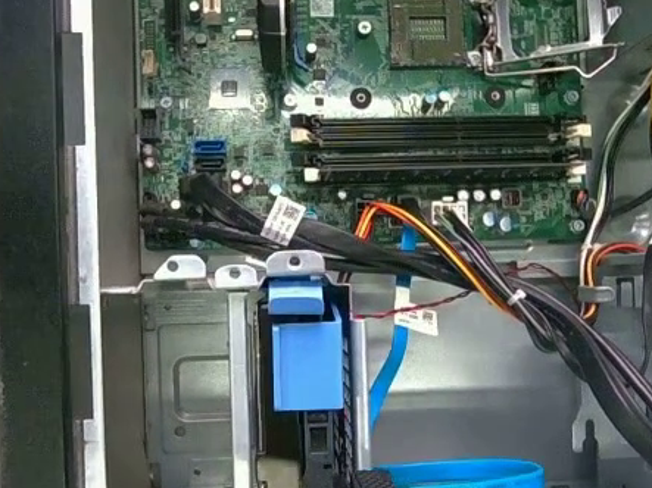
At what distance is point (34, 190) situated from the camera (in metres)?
0.15

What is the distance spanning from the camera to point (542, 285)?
331mm

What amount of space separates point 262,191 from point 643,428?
0.20 meters

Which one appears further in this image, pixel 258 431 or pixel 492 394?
pixel 492 394

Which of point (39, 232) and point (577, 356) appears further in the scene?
point (577, 356)

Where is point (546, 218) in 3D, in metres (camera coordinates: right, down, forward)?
(0.122, -0.014, 0.328)

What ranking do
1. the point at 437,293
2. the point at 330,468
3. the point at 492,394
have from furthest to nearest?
the point at 492,394, the point at 437,293, the point at 330,468

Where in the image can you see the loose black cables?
[545, 328]

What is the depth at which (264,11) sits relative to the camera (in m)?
0.25

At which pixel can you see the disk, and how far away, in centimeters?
[306,353], 17.3 centimeters

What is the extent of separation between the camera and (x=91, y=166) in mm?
162

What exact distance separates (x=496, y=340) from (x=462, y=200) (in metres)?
0.09

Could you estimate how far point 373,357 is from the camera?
33.1 cm

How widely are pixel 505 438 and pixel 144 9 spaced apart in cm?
31.3

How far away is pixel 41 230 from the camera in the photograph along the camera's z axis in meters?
0.15

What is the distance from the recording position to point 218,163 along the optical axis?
308 mm

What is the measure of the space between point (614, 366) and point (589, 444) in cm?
5.8

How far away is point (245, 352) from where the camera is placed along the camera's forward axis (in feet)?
0.57

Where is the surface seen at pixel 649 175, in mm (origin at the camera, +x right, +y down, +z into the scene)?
(186, -39, 342)
